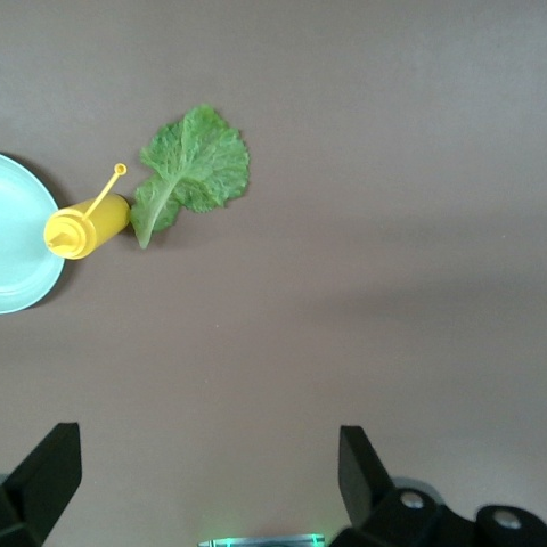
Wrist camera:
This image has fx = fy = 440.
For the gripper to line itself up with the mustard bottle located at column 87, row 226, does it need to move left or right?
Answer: Left
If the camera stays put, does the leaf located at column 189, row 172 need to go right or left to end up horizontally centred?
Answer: Right
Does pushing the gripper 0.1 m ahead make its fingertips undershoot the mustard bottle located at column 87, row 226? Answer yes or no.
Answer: Yes
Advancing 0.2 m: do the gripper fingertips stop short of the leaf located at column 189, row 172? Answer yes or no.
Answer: Yes
